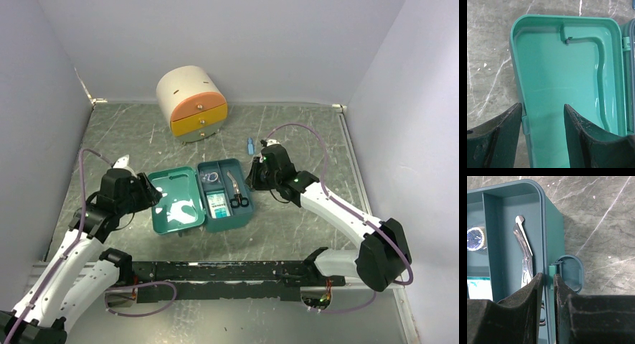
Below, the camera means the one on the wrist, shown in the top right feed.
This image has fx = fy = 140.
1. Measured only along the gripper's pointing direction, how far away from the fingertips is the lid at (560, 92)? Use a full sentence.
For the fingertips to be even with the lid at (560, 92), the arm must advance 0.019 meters.
2. L/R offset to the lid at (560, 92) from the tips? Use a full sentence.
The lateral shift required before the jaws line up with the lid at (560, 92) is 0.011 meters to the right.
